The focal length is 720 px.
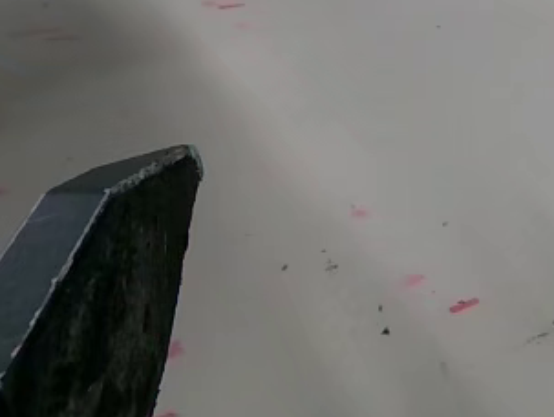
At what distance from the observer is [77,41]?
0.356 meters

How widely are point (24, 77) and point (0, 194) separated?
0.261 feet

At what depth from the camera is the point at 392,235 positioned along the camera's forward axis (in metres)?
0.257

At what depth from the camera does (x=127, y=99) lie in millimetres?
318

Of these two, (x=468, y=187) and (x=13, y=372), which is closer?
(x=13, y=372)

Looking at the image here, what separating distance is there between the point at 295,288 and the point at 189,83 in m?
0.130

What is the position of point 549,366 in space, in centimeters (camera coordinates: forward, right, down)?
(21.5, 8.3, 4.8)

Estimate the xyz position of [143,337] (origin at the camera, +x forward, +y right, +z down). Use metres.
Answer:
(0.085, -0.015, 0.014)

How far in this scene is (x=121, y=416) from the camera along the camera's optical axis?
0.258 ft

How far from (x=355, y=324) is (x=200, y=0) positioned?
0.230 m

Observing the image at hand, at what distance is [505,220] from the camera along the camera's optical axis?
26.3 cm

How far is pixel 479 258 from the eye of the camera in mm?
249

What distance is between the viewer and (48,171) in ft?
0.928

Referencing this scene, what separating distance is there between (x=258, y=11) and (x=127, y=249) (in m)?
0.321

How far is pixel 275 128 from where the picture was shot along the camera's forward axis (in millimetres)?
302

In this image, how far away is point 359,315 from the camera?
0.231m

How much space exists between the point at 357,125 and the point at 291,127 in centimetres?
2.8

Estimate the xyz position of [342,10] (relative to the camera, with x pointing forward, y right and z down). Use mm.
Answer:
(386, 36, -110)

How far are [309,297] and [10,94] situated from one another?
6.71 inches

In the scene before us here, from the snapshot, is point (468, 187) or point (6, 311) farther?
point (468, 187)
